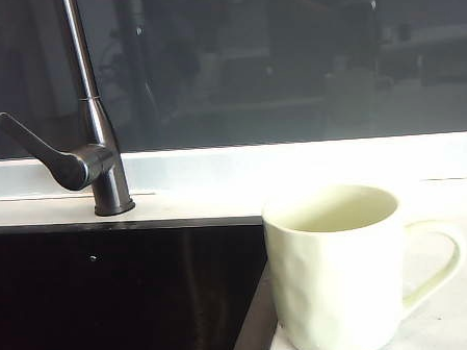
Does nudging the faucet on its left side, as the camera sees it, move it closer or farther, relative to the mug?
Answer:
closer
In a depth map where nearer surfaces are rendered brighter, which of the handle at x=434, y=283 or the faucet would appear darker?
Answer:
the faucet
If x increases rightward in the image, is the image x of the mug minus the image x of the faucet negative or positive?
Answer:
positive
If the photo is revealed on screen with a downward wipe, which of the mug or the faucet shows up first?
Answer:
the faucet
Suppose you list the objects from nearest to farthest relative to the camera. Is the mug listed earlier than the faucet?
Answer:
yes
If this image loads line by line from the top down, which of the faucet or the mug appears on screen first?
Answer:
the faucet
